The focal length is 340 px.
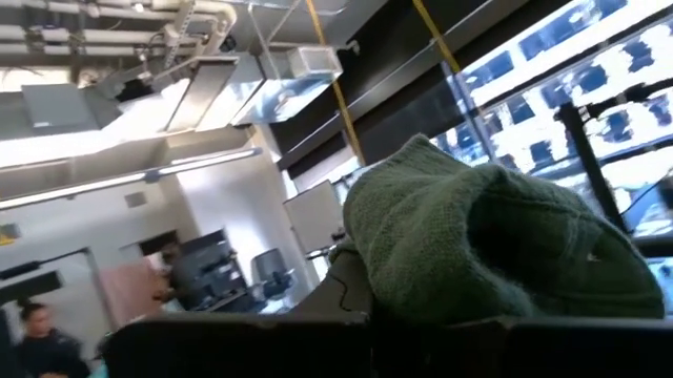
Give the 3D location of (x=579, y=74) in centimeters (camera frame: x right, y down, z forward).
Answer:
(192.7, -95.3, 269.7)

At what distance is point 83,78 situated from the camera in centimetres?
257.2

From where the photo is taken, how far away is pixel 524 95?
2.96m

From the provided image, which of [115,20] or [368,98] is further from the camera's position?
[368,98]

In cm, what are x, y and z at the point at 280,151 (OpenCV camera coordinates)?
(-81.0, -56.4, 466.7)

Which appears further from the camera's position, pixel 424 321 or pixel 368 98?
pixel 368 98

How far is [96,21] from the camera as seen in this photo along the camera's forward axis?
213.3cm

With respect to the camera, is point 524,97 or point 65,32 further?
point 524,97

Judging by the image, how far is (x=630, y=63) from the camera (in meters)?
2.50

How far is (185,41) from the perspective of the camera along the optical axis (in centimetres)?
257.6

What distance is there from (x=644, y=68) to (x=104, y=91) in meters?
3.98

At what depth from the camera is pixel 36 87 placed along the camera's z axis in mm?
2377

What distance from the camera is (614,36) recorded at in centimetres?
252.2

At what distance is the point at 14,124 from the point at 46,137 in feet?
0.65

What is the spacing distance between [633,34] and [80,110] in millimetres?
4092

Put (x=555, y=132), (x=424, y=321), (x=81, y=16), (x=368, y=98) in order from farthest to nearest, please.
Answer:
(x=368, y=98) → (x=555, y=132) → (x=81, y=16) → (x=424, y=321)

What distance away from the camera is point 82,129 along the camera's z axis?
8.168 ft

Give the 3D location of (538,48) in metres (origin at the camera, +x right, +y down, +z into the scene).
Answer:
(1.673, -1.210, 2.826)

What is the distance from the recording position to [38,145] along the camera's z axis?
257.6cm

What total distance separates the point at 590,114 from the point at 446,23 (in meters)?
2.46

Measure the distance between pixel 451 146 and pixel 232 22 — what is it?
7.436 ft

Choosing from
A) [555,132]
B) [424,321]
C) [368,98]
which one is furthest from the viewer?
[368,98]

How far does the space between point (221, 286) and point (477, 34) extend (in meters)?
3.55
